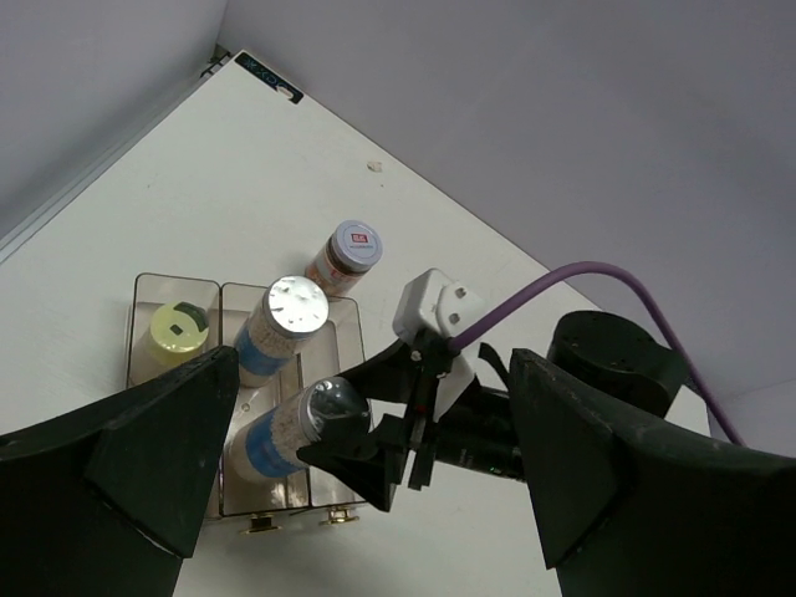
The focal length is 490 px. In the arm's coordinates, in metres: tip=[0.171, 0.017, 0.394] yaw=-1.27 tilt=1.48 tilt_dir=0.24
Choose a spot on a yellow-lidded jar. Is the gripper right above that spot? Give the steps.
Yellow-lidded jar: pixel (180, 330)
Spot straight below the gripper: (152, 524)
Offset right in the image ≈ -0.029 m, after correcting for the viewing angle (in raw pixels, the point is right of the landing spot)
Offset up in the image ≈ 0.133 m
Image right, in the arm's axes = (cos(yaw), sin(yaw)) = (cos(-1.27), sin(-1.27)) = (0.296, -0.955)
Image up, in the arm's axes = (-sin(yaw), cos(yaw)) = (0.955, 0.296)
Move = offset right × image right + offset up × image up = -0.029 × (0.296, -0.955) + 0.133 × (0.955, 0.296) = (0.118, 0.067) m
Goal = tip + move = (0.171, 0.017) + (0.118, 0.067) = (0.289, 0.084) m
Length of the move = √(0.118² + 0.067²) = 0.136 m
Lined up (within 0.02 m)? 0.136 ≥ 0.02, so no
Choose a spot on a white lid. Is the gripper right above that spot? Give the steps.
White lid: pixel (351, 248)
Spot straight below the gripper: (152, 524)
Offset right in the image ≈ 0.125 m
Offset up in the image ≈ 0.290 m
Image right, in the arm's axes = (cos(yaw), sin(yaw)) = (cos(-1.27), sin(-1.27)) = (0.296, -0.955)
Image up, in the arm's axes = (-sin(yaw), cos(yaw)) = (0.955, 0.296)
Move = offset right × image right + offset up × image up = 0.125 × (0.296, -0.955) + 0.290 × (0.955, 0.296) = (0.314, -0.034) m
Goal = tip + move = (0.171, 0.017) + (0.314, -0.034) = (0.485, -0.017) m
Length of the move = √(0.314² + (-0.034)²) = 0.316 m
Lined up (within 0.02 m)? 0.316 ≥ 0.02, so no
